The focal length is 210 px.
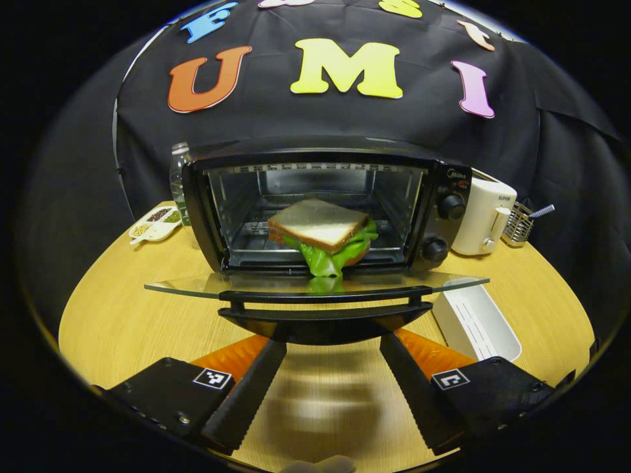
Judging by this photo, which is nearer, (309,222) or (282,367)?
(282,367)

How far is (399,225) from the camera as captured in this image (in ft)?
0.914

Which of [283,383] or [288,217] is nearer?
[283,383]

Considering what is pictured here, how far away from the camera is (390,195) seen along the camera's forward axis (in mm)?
314

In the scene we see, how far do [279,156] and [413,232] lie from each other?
18.7cm

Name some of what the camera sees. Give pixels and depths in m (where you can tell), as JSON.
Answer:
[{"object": "water bottle", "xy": [179, 171]}, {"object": "white tray", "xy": [474, 322], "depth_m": 0.167}, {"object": "sandwich", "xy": [321, 233], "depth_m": 0.240}, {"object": "snack dish", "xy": [156, 222]}, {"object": "white toaster", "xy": [484, 213], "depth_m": 0.253}, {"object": "black electric oven", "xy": [445, 190], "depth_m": 0.197}]

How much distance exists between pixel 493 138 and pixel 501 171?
165 millimetres

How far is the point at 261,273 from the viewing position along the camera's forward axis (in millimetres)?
266

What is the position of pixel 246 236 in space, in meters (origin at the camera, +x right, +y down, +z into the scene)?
(-0.108, -0.001, 0.318)

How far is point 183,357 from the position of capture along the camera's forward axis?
0.553ft

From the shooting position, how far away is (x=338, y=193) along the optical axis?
43.8 cm

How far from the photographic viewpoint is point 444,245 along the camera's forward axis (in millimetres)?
238

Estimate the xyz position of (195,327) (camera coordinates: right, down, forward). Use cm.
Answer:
(-15.6, 12.7, 21.0)

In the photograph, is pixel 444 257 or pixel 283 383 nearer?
pixel 283 383

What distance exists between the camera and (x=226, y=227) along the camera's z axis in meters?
0.269

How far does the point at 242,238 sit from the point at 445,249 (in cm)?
29.1

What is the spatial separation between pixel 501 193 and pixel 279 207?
39.8 centimetres

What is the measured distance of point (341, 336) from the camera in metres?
0.102
